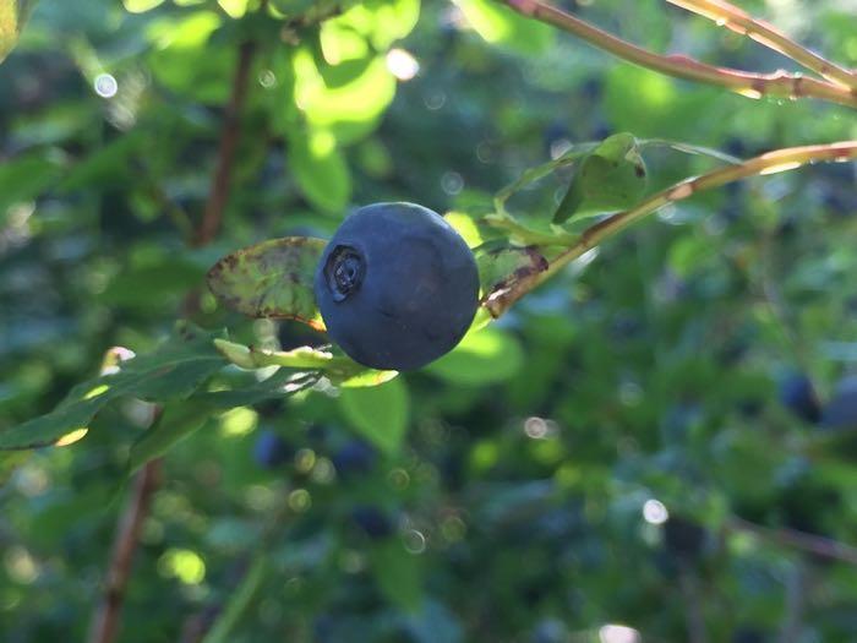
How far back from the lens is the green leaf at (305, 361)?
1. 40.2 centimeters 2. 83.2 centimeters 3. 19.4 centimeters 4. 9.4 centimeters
4.
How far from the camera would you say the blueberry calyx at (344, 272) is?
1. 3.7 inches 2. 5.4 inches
1.
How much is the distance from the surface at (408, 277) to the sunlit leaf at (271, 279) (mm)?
9 millimeters
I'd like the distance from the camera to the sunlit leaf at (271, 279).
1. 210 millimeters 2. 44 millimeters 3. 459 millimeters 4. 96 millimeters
4.
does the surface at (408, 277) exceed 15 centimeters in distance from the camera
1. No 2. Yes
1.
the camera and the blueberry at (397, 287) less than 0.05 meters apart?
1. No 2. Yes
1.
